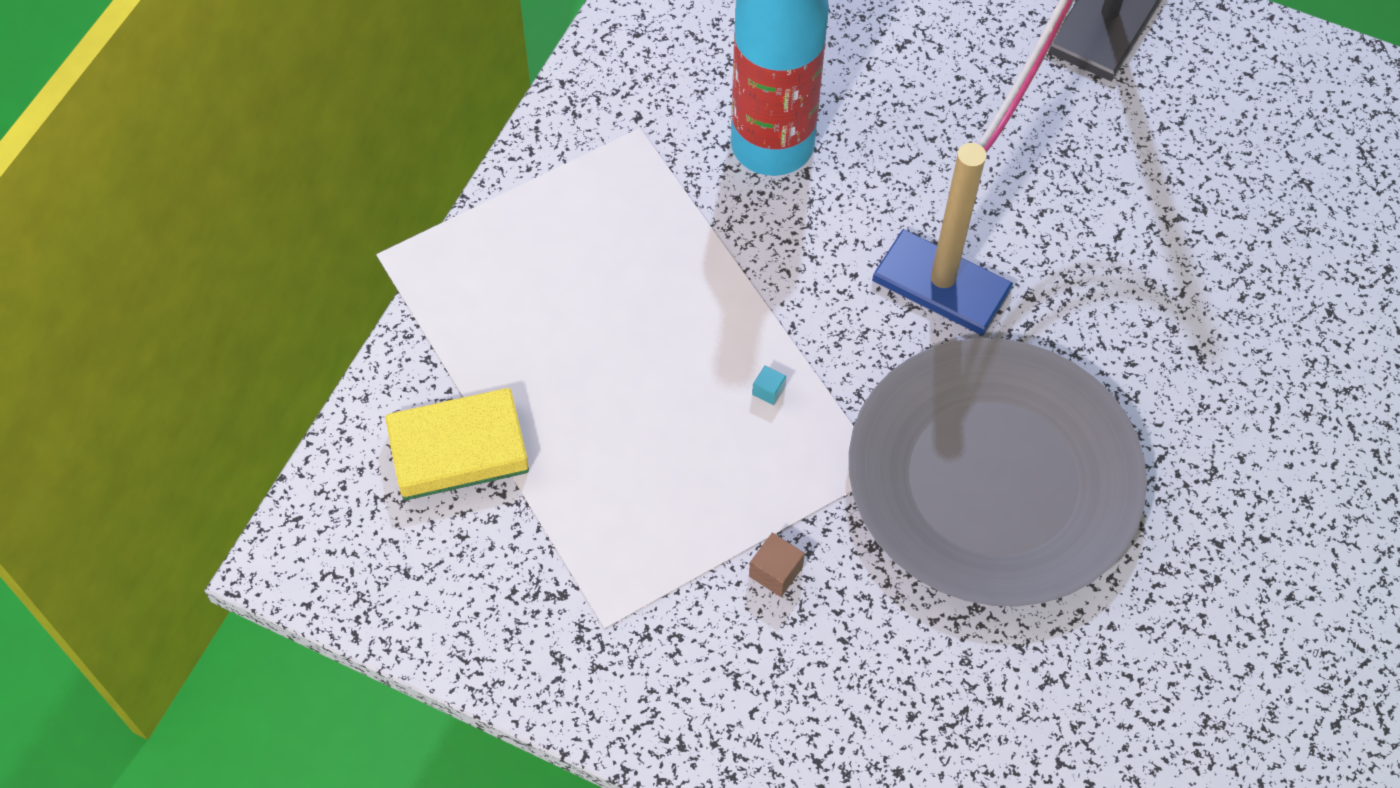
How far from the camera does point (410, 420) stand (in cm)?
149.7

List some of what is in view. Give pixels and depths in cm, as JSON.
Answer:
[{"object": "plate", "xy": [997, 472], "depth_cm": 150.5}, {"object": "cube", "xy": [769, 385], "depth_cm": 152.2}]

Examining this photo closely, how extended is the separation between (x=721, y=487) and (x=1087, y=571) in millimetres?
297

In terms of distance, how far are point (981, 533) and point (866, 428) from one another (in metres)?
0.12

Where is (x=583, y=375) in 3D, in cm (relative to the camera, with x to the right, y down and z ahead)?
(-9.7, -1.5, 154.9)

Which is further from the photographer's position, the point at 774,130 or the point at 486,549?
the point at 774,130

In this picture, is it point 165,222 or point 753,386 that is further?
point 165,222

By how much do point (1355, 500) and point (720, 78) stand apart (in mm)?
666

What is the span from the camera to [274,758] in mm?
2131

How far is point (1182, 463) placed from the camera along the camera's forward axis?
151.6cm

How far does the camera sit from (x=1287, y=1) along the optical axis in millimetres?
2667

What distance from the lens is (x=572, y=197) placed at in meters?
1.63

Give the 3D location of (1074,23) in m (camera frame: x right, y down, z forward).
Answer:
(0.346, -0.343, 1.712)

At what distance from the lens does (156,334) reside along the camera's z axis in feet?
5.85

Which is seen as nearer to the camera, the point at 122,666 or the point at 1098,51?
the point at 1098,51

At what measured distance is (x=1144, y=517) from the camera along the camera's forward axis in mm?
1493

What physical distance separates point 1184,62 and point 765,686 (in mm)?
723

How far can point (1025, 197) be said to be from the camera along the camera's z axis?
1.64m
